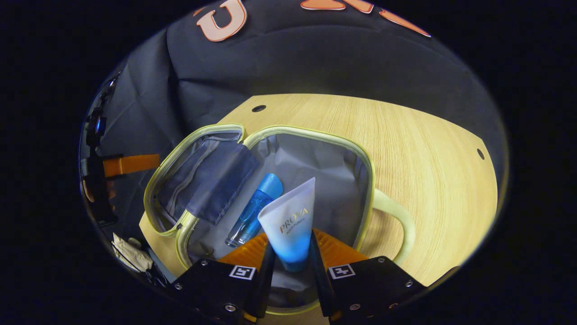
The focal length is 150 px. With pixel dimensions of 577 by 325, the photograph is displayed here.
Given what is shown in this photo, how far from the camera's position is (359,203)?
0.191 meters

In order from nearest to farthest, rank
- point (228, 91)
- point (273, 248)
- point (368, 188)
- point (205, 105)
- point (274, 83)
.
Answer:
1. point (273, 248)
2. point (368, 188)
3. point (274, 83)
4. point (228, 91)
5. point (205, 105)

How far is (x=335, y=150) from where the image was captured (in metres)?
0.224

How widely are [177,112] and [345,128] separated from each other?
87.2 centimetres

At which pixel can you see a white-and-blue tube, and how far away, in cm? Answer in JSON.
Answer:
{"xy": [288, 221], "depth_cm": 10.0}

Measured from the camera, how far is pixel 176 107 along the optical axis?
1.860ft

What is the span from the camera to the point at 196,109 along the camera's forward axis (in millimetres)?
638

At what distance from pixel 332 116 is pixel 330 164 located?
0.674 feet

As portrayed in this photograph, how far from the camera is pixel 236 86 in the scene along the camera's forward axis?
0.533 metres

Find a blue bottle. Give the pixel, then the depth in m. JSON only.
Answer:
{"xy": [254, 210], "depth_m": 0.194}

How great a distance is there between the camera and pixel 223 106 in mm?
650

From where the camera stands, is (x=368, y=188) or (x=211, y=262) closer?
(x=211, y=262)

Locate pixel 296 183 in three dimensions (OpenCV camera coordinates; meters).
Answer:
(0.012, 0.033, 0.246)

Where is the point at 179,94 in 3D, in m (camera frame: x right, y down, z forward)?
(-0.636, -0.465, 0.539)

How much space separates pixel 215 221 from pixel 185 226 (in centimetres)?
5.2

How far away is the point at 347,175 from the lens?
8.74 inches

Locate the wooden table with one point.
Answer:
(428, 149)

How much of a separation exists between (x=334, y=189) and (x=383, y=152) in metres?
0.155

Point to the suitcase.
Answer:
[367,180]

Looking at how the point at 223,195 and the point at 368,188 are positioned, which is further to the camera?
the point at 223,195

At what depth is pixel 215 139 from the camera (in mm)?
333
